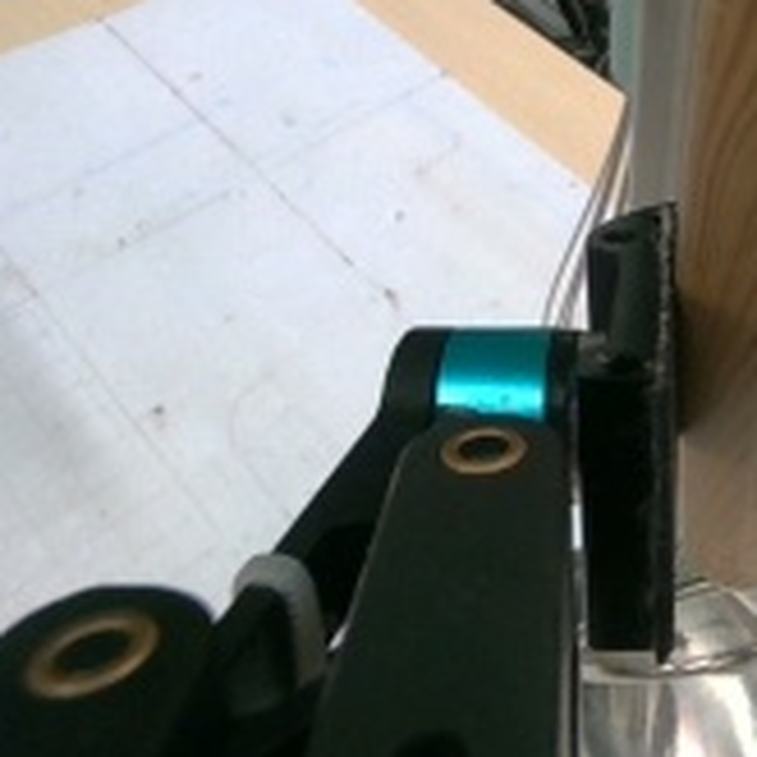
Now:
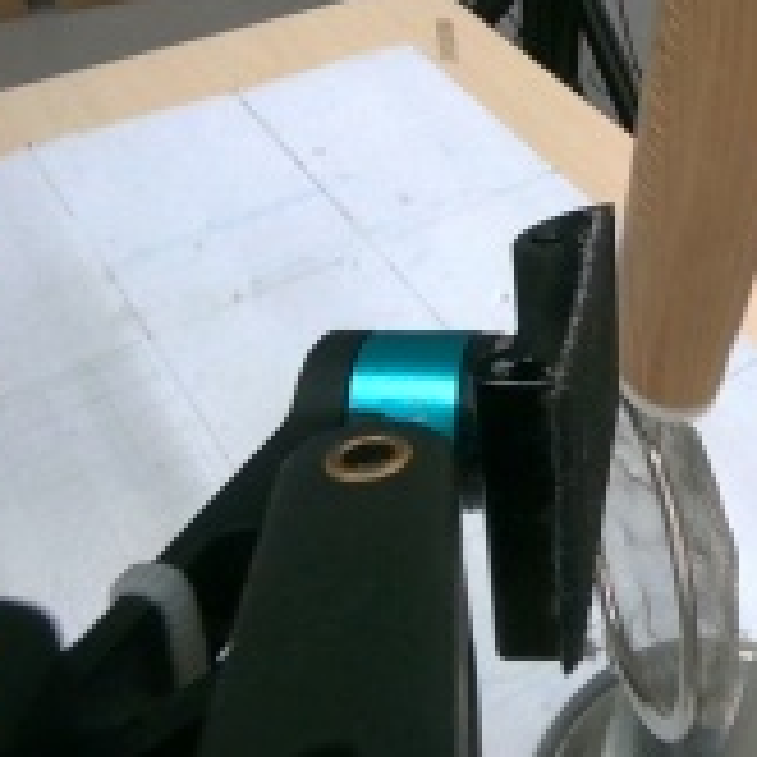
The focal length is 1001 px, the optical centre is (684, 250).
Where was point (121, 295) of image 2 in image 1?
[0, 254]
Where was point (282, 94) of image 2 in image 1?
[151, 15]
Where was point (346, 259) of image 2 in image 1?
[232, 191]
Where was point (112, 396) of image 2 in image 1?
[1, 361]
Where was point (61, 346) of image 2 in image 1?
out of view
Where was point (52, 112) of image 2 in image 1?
out of view
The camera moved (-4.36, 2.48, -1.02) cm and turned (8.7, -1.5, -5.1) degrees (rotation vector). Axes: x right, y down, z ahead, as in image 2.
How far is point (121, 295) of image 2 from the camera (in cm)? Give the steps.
In image 1: (0, 254)
Lens distortion: too large to triangulate
Depth by eye ≈ 53.4 cm
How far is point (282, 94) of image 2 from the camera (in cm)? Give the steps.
In image 1: (151, 15)
Lens distortion: small
Corrected for the turn = (151, 15) rotated by (-8.7, 1.5, 5.1) degrees = (213, 130)
Parallax in x = 213 - 282 = -69 px
Pixels from centre = 213 - 684 = -471 px
Depth = (focal length * move right - pixels from centre * move ahead) / parallax = (1001 * (-4.36) - (-471) * (-1.02)) / (-69) = (-4364.36 - 480.42) / (-69) = -4844.78 / (-69) = 70.2 cm
